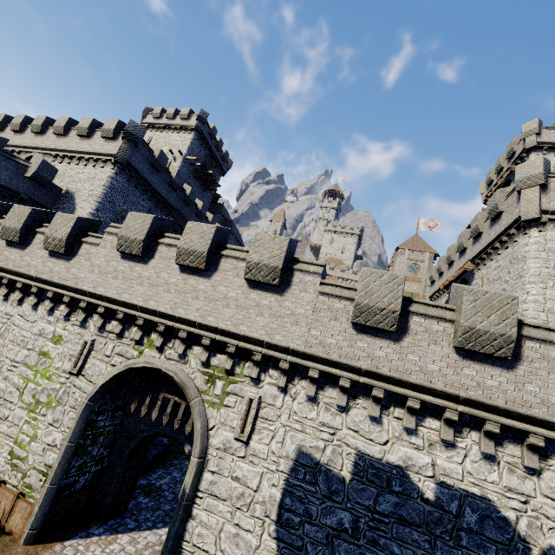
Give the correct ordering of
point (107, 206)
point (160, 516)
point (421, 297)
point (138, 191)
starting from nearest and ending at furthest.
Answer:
point (160, 516)
point (107, 206)
point (138, 191)
point (421, 297)

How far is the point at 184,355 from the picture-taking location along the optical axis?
10.4 m

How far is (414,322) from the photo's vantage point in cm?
873

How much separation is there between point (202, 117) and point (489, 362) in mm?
45320

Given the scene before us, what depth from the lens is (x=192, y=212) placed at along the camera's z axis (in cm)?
3431

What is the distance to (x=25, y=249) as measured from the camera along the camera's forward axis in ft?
43.9

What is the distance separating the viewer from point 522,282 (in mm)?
16281

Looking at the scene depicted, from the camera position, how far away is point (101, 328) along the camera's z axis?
11508mm

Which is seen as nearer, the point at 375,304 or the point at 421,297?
the point at 375,304

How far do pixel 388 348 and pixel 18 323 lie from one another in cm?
1571

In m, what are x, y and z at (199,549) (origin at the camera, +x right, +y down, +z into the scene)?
(-2.32, 8.12, 8.29)

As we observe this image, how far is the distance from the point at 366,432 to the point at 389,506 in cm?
188

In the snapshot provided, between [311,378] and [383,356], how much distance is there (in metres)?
2.36

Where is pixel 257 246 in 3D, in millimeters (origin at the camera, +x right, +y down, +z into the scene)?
(-746, -1127, 10156)

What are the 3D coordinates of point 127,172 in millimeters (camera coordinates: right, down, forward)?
(-13445, -9415, 24797)

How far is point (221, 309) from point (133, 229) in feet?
17.4

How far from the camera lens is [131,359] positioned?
1082 centimetres

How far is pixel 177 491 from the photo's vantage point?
1458 centimetres

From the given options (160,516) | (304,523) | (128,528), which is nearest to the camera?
(304,523)

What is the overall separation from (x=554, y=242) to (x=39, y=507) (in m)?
26.8

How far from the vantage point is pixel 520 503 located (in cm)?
721

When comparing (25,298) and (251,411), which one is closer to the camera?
(251,411)

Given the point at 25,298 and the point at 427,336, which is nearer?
the point at 427,336
